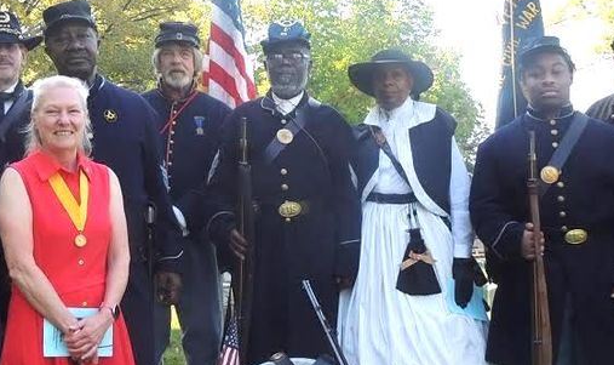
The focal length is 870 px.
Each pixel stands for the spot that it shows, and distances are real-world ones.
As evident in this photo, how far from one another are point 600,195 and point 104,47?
653 inches

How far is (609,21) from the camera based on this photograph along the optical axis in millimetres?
16963

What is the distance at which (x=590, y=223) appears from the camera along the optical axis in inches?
191

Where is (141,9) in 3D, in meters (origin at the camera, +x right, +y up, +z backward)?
(-4.01, 4.14, -21.07)

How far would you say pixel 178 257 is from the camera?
4731 mm

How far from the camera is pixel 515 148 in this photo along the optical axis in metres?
5.04

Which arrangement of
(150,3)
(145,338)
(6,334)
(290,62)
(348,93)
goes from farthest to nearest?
(348,93) > (150,3) > (290,62) > (145,338) > (6,334)

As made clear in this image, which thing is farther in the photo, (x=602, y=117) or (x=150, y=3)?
(x=150, y=3)

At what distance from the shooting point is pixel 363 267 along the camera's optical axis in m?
5.00

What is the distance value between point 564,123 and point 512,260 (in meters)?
0.83

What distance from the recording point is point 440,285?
4944mm

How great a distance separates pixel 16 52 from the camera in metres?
4.99

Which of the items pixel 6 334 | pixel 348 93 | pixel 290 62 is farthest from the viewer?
pixel 348 93

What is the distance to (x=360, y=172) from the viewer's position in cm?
518

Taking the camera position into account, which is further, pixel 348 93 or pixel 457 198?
pixel 348 93

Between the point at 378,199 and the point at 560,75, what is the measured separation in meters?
1.25

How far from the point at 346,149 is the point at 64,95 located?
198cm

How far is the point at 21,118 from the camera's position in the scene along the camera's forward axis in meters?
4.56

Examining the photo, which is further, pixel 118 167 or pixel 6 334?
pixel 118 167

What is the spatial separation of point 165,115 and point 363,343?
7.29 feet

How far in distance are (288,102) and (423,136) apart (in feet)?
2.67

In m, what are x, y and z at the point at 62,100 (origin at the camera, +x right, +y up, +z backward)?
(-1.01, 0.34, -3.57)

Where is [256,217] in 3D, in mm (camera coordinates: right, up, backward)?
(-298, -206, -5012)
